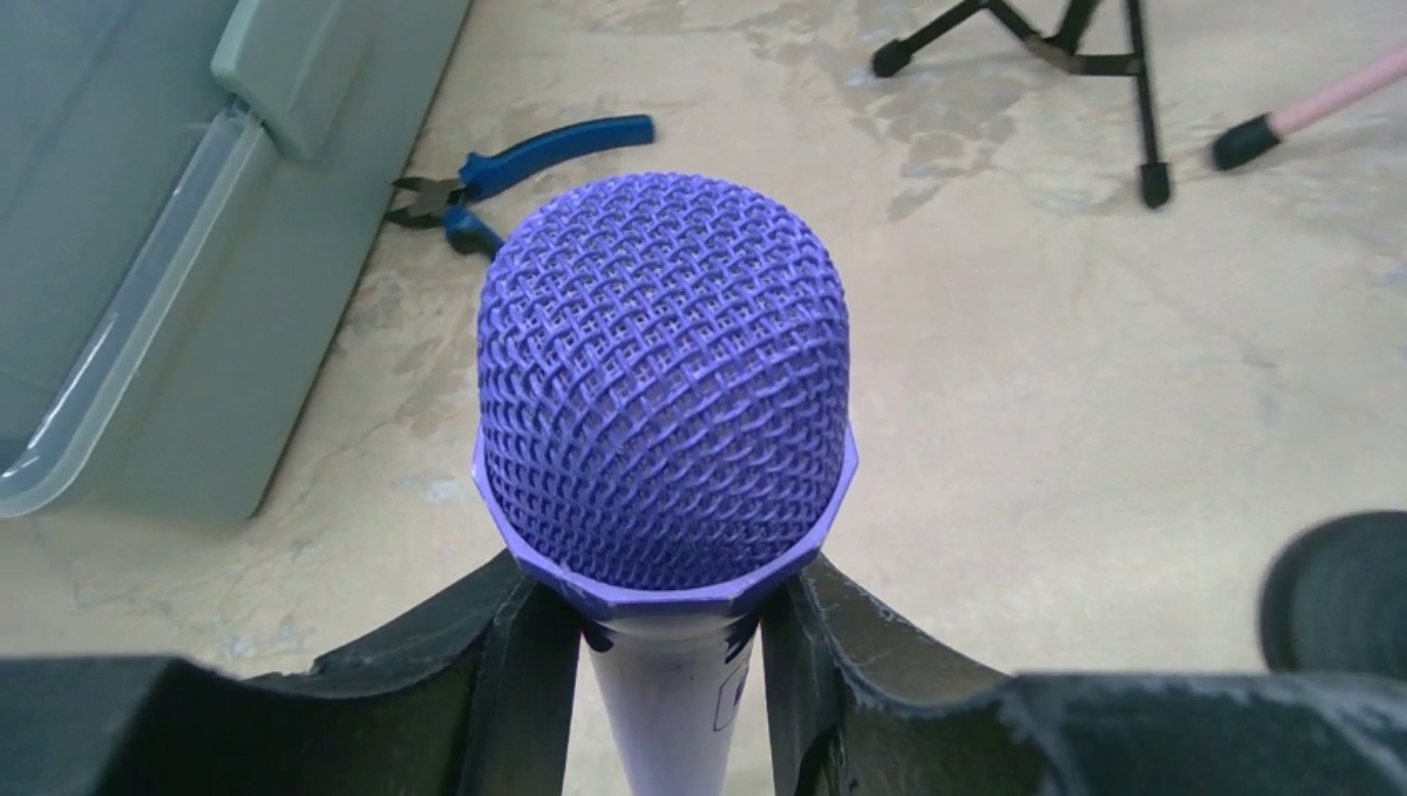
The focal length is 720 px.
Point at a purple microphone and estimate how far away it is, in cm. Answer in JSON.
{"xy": [666, 446], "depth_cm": 7.7}
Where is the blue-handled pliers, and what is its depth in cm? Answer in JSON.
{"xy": [490, 173], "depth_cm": 38.9}
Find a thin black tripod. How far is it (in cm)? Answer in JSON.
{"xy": [1057, 48], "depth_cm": 36.8}
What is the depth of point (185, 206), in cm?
27.2
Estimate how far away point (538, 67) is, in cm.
43.7
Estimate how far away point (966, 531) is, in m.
0.31
